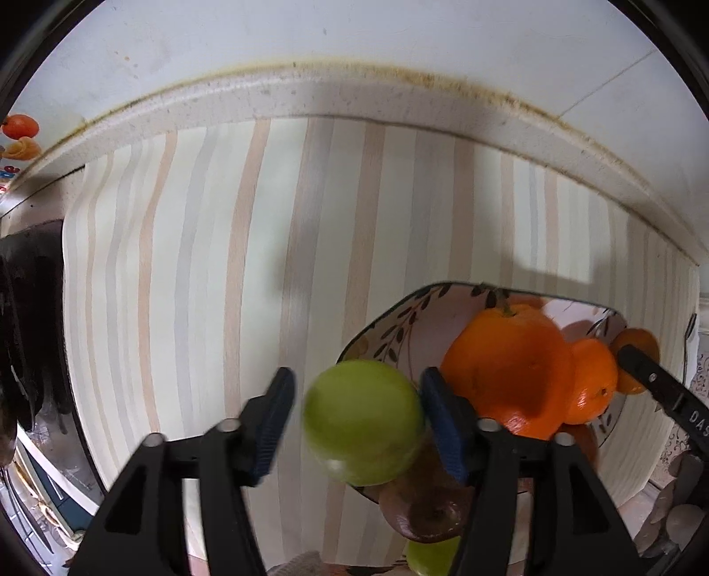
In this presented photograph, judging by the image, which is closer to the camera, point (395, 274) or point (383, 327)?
point (383, 327)

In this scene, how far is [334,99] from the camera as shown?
135 millimetres

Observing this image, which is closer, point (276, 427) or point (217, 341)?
point (276, 427)

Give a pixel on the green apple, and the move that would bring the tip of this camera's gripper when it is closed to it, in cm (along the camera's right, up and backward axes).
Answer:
(364, 428), offset (0.3, -1.3, 3.7)

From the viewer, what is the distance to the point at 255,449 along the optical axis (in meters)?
0.067

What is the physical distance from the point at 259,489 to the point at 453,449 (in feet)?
0.604

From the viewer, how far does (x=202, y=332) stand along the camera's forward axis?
164mm

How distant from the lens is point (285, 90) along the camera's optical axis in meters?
0.124

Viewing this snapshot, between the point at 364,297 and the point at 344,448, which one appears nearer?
the point at 344,448

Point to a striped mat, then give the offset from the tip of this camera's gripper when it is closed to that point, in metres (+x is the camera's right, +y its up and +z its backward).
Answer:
(200, 265), offset (-0.105, 0.058, -0.030)

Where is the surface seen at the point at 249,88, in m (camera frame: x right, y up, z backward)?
(-0.065, 0.130, -0.119)

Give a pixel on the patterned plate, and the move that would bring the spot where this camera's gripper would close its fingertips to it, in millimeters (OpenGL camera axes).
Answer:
(399, 309), offset (23, 30, -8)

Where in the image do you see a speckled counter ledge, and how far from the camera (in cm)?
(310, 92), 12.8 cm

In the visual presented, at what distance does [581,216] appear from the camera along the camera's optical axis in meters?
0.165

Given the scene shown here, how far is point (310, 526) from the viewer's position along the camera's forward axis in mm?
176

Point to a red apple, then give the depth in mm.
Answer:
(426, 510), 105 mm

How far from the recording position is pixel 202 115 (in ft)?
0.453

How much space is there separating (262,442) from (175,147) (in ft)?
0.705

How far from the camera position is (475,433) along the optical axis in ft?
0.233

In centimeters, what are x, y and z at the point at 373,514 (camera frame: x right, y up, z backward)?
(1.5, -18.0, -17.6)

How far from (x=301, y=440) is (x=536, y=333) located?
0.161 m

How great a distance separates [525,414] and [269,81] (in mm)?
217
